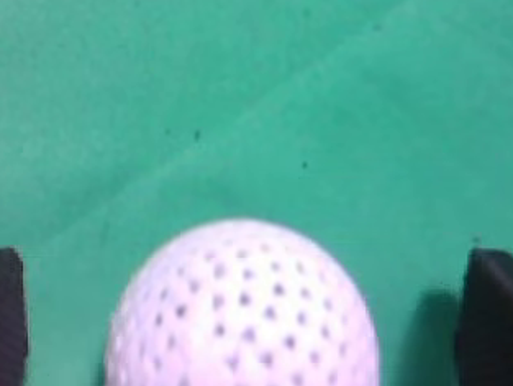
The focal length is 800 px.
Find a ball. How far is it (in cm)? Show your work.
Pixel: (241, 352)
Endpoints: (105, 369), (379, 369)
Apparent size = 379 - 105 = 274 px
Real size ≈ 3.9 cm
Depth = focal length · real size / apparent size = 800 · 3.9 / 274 = 11.4 cm
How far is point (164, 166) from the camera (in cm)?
14.1
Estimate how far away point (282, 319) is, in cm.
10.7
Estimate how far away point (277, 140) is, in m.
0.14
